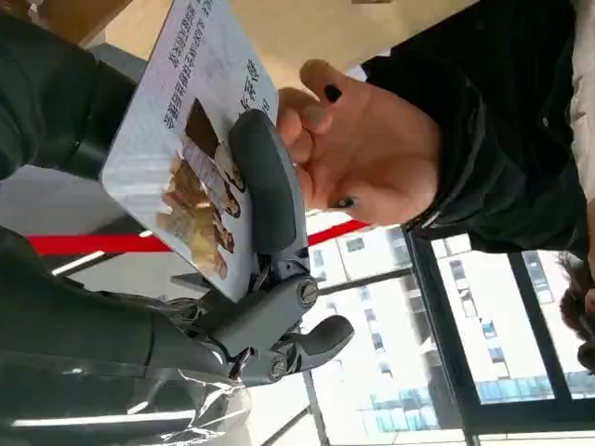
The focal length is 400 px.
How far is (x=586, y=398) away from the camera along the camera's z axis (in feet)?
8.868

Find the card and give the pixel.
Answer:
(191, 158)

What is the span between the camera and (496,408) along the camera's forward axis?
2.959m

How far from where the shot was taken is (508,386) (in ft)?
9.652

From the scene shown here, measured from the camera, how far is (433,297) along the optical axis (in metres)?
3.132
